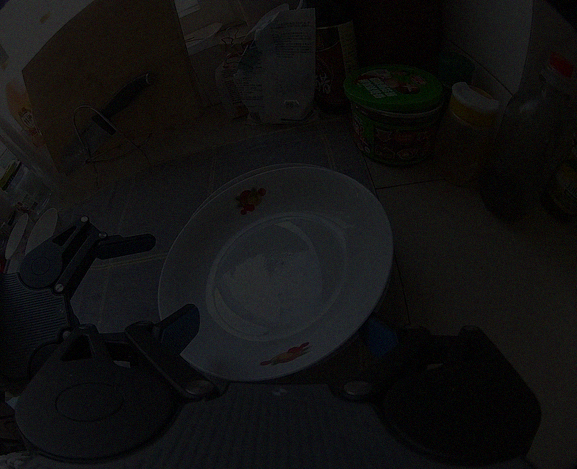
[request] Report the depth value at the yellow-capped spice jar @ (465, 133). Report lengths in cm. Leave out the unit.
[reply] 18
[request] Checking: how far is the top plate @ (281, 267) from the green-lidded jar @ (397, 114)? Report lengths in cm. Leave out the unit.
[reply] 17
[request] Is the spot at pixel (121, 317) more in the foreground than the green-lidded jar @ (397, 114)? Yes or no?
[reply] no
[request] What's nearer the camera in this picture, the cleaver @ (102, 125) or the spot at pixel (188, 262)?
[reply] spot at pixel (188, 262)
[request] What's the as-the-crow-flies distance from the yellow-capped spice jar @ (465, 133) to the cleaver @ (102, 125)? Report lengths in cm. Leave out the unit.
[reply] 46
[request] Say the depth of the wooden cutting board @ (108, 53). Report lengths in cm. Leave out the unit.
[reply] 24
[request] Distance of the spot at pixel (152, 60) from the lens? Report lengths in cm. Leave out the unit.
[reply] 25
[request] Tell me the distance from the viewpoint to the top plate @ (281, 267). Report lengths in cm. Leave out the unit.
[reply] 18
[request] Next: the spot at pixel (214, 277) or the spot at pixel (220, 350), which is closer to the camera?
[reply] spot at pixel (220, 350)
